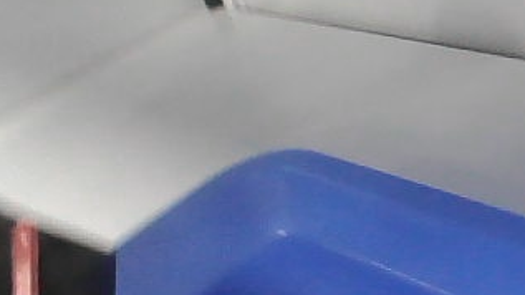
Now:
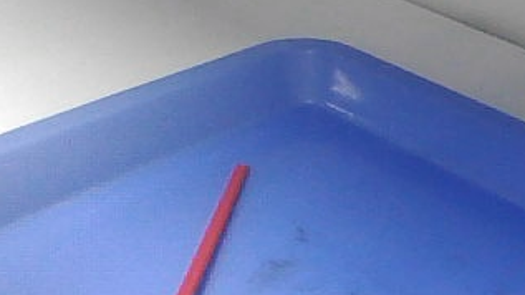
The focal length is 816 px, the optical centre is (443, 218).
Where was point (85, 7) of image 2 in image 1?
[67, 157]
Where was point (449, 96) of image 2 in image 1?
[429, 201]
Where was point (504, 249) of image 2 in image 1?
out of view
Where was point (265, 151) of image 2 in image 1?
out of view
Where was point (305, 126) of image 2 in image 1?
[274, 271]
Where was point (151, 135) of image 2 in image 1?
out of view
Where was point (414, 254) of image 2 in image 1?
out of view
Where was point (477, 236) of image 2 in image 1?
out of view
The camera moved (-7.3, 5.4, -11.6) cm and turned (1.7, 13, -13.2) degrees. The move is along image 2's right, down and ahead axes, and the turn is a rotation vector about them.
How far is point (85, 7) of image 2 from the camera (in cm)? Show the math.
Match in image 1: (67, 157)
Lens distortion: small
With the camera's turn undone = (67, 157) rotated by (-1.7, -13, 13.2) degrees = (-159, 55)
Disparity in x = -159 - 85 = -244 px
Pixels from centre = -159 - 443 = -602 px
Depth = (focal length * move right - pixels from centre * move ahead) / disparity = (816 * (-7.3) - (-602) * (-11.6)) / (-244) = (-5956.8 - 6983.2) / (-244) = -12940 / (-244) = 53.0 cm
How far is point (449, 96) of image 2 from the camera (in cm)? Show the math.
Match in image 1: (429, 201)
Lens distortion: small
With the camera's turn undone = (429, 201) rotated by (-1.7, -13, 13.2) degrees = (243, 200)
Disparity in x = 243 - 449 = -206 px
Pixels from centre = 243 - 443 = -200 px
Depth = (focal length * move right - pixels from centre * move ahead) / disparity = (816 * (-7.3) - (-200) * (-11.6)) / (-206) = (-5956.8 - 2320) / (-206) = -8276.8 / (-206) = 40.2 cm
